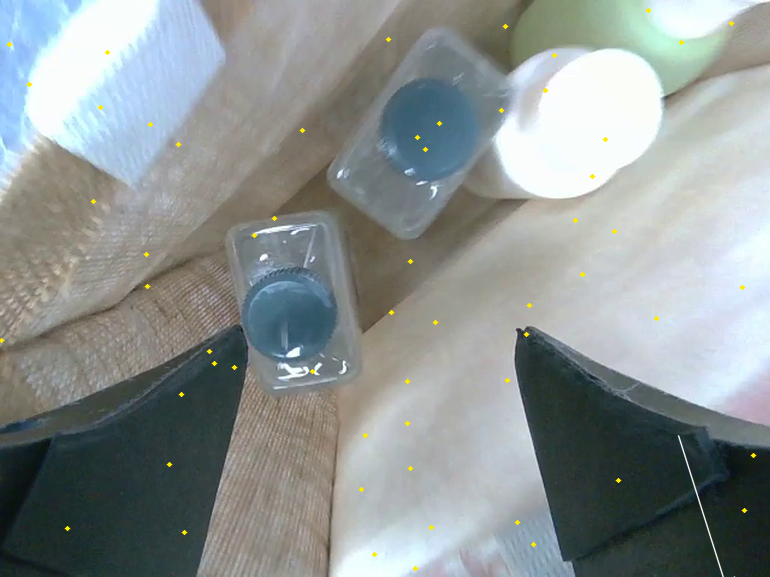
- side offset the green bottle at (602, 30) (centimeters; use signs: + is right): 10.5
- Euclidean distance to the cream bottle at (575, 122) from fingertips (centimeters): 12.2
